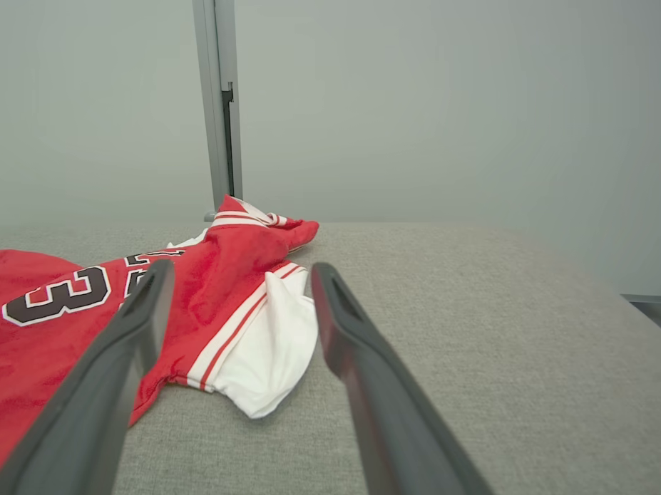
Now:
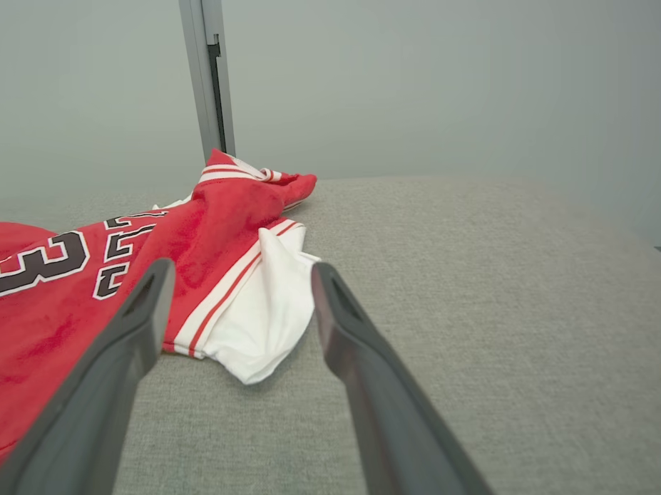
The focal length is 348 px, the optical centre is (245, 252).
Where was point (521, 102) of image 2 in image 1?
[513, 155]
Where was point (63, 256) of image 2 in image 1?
[87, 289]
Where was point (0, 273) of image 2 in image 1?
[30, 303]
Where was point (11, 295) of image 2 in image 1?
[39, 324]
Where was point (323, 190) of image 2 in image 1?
[324, 234]
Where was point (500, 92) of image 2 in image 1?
[493, 146]
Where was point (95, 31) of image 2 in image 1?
[119, 73]
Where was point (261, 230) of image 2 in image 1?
[267, 273]
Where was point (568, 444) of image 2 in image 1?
[534, 485]
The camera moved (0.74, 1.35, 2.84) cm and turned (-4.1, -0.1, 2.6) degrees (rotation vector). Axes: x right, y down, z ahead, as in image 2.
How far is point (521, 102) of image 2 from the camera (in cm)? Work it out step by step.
Same point in image 1: (513, 155)
Lens distortion: too large to triangulate
Estimated depth ≈ 57.9 cm
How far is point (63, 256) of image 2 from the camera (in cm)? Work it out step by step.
Same point in image 1: (87, 289)
Lens distortion: small
Corrected for the turn = (87, 289) rotated by (4.1, 0.1, -2.6) degrees = (90, 271)
Disparity in x = 90 − 63 = 27 px
Pixels from centre = 90 − 245 = -155 px
Depth = (focal length × move right − pixels from centre × move ahead) ÷ disparity = (348 × 0.74 − (-155) × 2.84) ÷ 27 = (257.52 − (-440.2)) ÷ 27 = 697.72 ÷ 27 = 25.8 cm
